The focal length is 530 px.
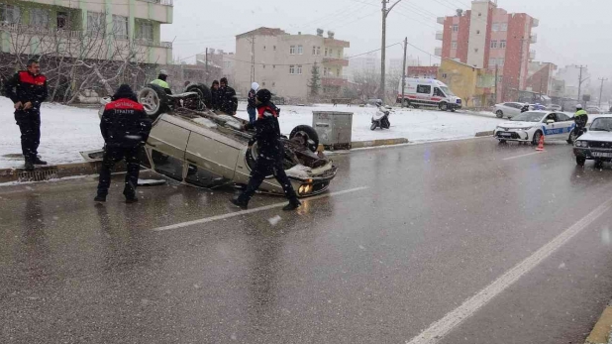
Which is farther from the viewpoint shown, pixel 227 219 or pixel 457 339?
pixel 227 219

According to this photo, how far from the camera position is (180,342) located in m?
3.63

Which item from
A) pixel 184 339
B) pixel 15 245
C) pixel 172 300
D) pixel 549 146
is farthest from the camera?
pixel 549 146

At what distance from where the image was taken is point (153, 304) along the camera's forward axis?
13.9 feet

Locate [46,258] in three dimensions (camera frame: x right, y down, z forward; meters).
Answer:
(-2.52, 0.84, 5.26)

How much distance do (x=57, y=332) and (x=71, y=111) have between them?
16.6 metres

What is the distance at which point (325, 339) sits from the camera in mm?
3753

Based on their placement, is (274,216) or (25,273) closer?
(25,273)

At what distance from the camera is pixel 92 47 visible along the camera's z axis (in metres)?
24.3

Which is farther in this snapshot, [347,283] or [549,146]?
[549,146]

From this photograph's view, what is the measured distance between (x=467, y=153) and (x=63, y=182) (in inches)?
472

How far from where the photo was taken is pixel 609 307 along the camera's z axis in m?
4.28

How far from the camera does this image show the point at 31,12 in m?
34.3

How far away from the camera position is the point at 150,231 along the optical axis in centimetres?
634

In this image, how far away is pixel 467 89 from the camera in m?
75.7

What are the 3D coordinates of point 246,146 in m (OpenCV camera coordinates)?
(-0.92, -0.39, 8.21)

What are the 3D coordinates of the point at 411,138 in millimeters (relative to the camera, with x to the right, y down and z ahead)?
(4143, -1322, 20891)

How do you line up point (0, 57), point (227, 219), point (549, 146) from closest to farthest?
point (227, 219) < point (549, 146) < point (0, 57)

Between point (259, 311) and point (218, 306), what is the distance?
340 millimetres

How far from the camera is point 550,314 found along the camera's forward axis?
436cm

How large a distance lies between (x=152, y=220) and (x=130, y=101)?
1.85 metres

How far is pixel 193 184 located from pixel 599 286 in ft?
19.8

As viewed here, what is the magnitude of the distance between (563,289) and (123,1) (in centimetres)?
3927
